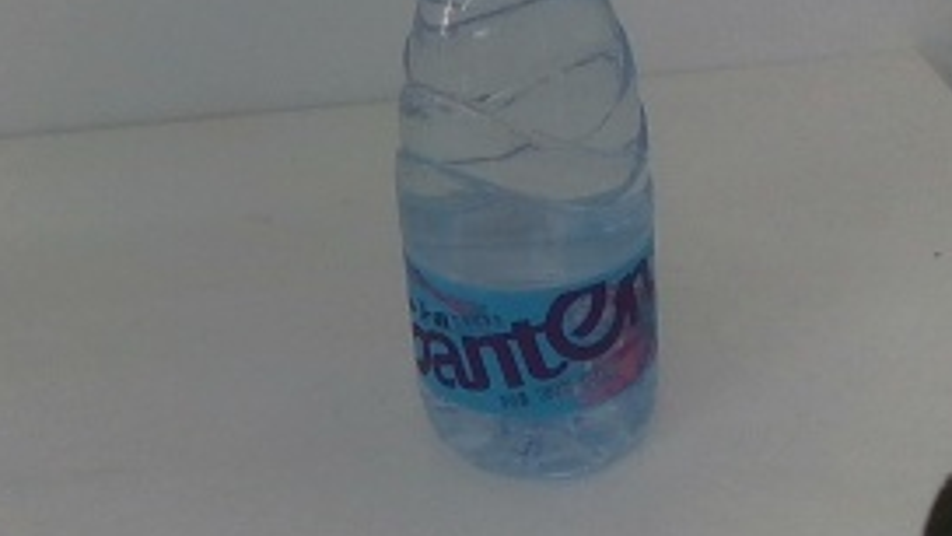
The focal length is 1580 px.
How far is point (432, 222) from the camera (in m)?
0.386
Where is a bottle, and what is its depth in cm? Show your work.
Pixel: (523, 169)
Opposite edges: (399, 155), (644, 146)
Span in the image = √((644 - 399)² + (155 - 146)²) = 245 px
Real span ≈ 5.9 cm
Distance = focal length × real span / span in the image = 1580 × 5.9 / 245 = 38.0 cm
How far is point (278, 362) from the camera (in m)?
0.479
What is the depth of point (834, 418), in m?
0.427
